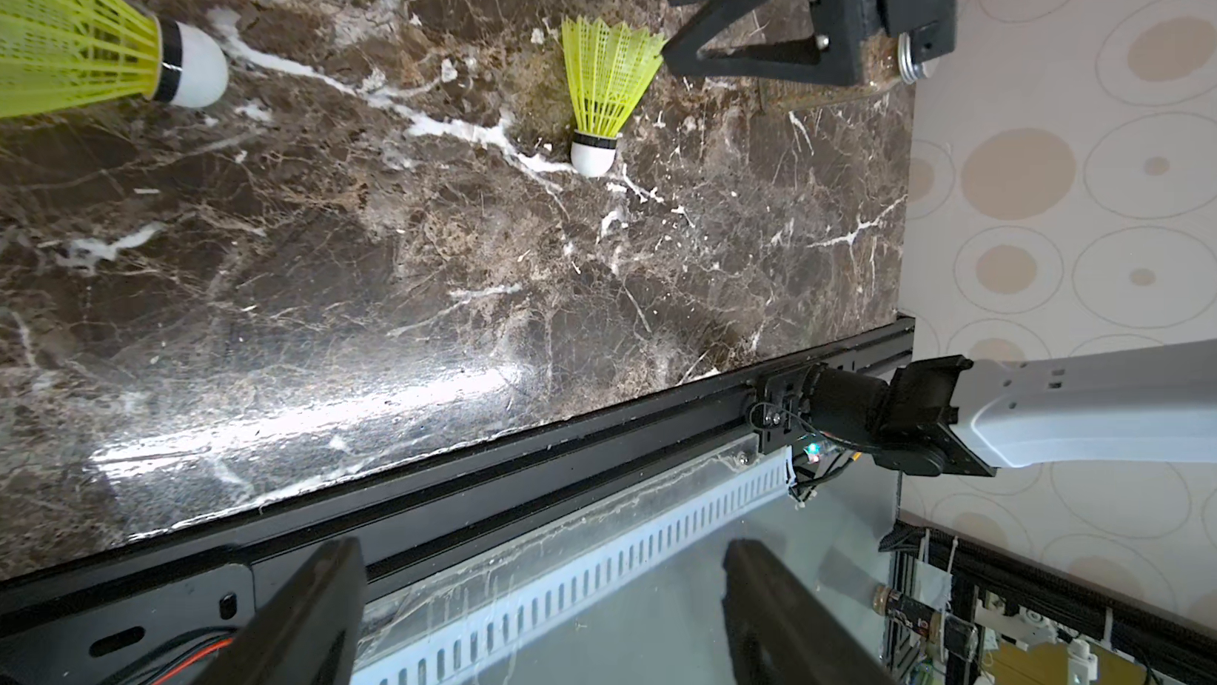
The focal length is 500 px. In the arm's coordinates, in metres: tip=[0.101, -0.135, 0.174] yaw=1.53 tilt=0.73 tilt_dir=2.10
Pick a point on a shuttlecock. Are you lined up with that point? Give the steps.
Shuttlecock: at (22, 38)
Going straight down, the gripper lands at: (320, 364)
Offset right in the image: about -0.081 m
Offset up in the image: about 0.107 m
Image right, in the arm's axes = (cos(yaw), sin(yaw)) = (cos(1.53), sin(1.53)) = (0.041, 0.999)
Image up, in the arm's axes = (-sin(yaw), cos(yaw)) = (-0.999, 0.041)
Move = offset right * image right + offset up * image up = -0.081 * (0.041, 0.999) + 0.107 * (-0.999, 0.041) = (-0.110, -0.077) m
Target = tip + move = (0.101, -0.135) + (-0.110, -0.077) = (-0.009, -0.212) m
Length of the move = sqrt((-0.110)^2 + (-0.077)^2) = 0.134 m
Lined up (within 0.02 m)? 0.134 >= 0.02, so no
